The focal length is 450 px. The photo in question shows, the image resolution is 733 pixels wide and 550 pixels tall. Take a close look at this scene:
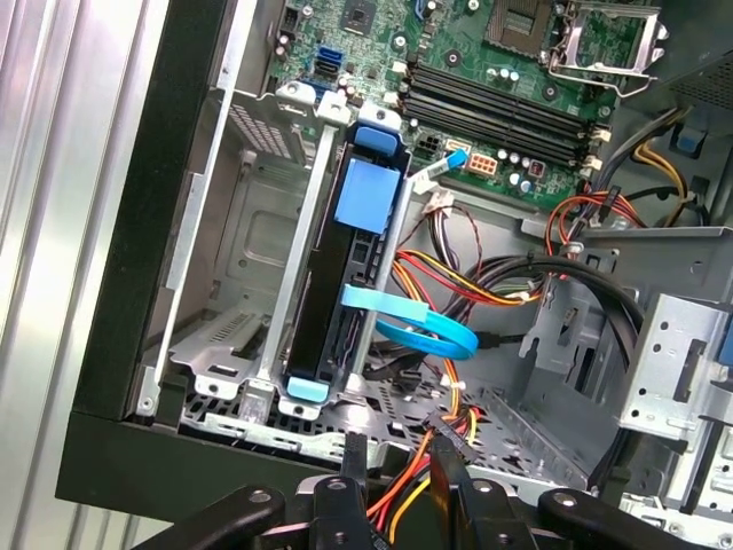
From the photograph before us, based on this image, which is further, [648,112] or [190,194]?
[648,112]

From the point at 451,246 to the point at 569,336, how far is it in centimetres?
10.3

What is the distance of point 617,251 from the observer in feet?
0.932

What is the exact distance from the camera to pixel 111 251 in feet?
0.527

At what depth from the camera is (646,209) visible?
0.348m

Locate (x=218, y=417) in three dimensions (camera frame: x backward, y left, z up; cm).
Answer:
(-17.4, 5.7, -5.3)

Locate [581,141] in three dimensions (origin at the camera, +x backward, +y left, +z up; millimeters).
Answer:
(-321, -153, 100)

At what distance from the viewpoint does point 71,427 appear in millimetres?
165

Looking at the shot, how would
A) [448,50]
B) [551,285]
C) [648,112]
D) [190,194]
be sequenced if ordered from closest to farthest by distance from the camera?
[190,194] → [551,285] → [448,50] → [648,112]

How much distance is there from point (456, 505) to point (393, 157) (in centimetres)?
13.5

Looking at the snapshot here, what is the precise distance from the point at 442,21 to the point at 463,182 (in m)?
0.113

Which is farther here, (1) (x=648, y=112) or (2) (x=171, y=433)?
(1) (x=648, y=112)

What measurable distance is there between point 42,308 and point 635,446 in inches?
15.26

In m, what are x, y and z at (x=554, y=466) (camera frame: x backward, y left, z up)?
(-0.229, -0.096, -0.095)

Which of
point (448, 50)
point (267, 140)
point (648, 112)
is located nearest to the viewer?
point (267, 140)

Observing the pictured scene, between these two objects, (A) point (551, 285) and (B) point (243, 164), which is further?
(B) point (243, 164)

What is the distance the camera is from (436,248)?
315 mm

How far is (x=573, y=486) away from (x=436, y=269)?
0.431 ft

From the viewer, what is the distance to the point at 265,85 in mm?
308

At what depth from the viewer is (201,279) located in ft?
0.923

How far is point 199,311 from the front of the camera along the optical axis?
0.304 metres

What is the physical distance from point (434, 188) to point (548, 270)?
101mm

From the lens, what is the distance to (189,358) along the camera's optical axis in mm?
189
